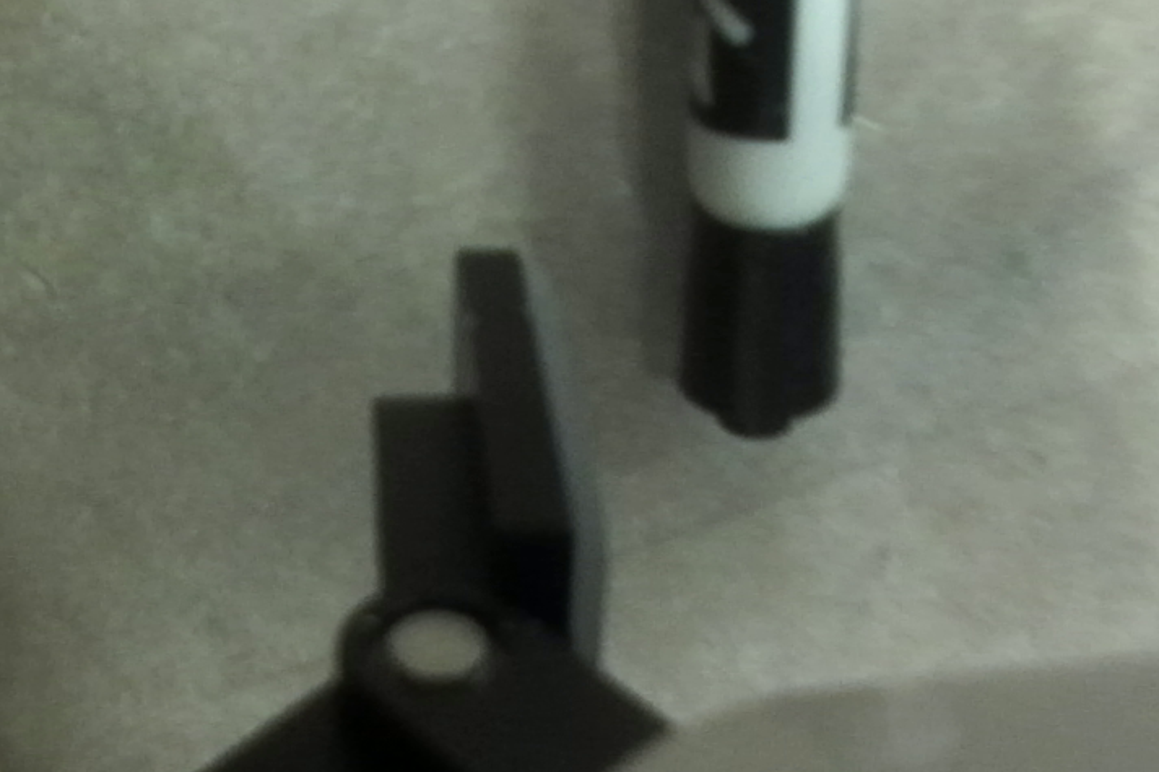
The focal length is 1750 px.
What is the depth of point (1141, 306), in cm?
20.4
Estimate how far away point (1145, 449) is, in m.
0.21
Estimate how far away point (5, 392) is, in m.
0.22
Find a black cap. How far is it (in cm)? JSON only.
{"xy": [758, 364], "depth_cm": 19.5}
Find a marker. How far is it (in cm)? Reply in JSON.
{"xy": [758, 169], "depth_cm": 18.2}
